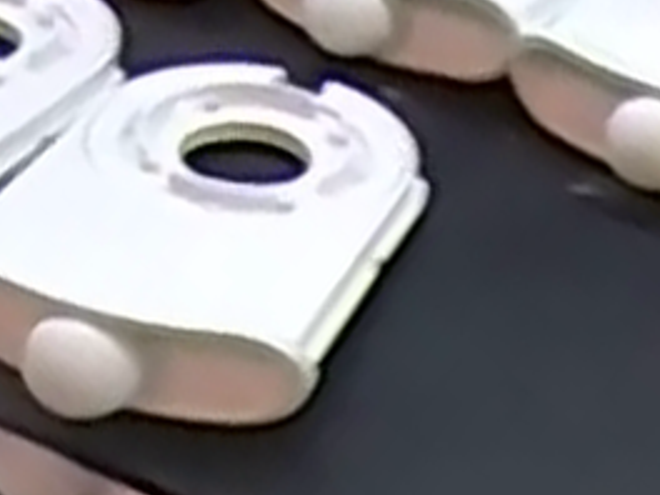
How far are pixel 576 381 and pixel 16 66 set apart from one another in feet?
0.363

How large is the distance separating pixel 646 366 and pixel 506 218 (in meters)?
0.037

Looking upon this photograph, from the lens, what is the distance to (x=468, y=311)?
0.993 ft

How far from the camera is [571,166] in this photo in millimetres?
335

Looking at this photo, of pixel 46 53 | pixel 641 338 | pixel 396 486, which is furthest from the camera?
pixel 46 53

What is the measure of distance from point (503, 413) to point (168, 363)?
4.9cm

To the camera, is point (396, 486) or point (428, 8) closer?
point (396, 486)

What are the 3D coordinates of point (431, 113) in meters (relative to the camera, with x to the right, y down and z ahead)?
(0.017, -0.023, 0.342)

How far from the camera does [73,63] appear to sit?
34.0cm

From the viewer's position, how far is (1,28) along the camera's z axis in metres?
0.350

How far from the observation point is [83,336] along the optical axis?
272 mm

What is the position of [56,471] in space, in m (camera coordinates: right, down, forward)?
(-0.040, 0.033, 0.295)

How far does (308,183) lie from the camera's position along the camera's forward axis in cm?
31.5

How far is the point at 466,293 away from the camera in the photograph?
0.305 metres

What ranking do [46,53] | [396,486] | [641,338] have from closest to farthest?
[396,486] < [641,338] < [46,53]

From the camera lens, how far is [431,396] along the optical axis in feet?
0.949

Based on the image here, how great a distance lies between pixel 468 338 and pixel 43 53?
0.095 metres

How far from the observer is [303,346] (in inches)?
10.96

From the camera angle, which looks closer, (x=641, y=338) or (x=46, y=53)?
(x=641, y=338)

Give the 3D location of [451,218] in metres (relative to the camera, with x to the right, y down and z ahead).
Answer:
(0.019, -0.005, 0.319)

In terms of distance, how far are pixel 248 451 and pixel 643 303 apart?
70 millimetres

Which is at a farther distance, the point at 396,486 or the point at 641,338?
the point at 641,338

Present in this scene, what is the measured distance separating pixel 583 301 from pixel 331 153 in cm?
4.7
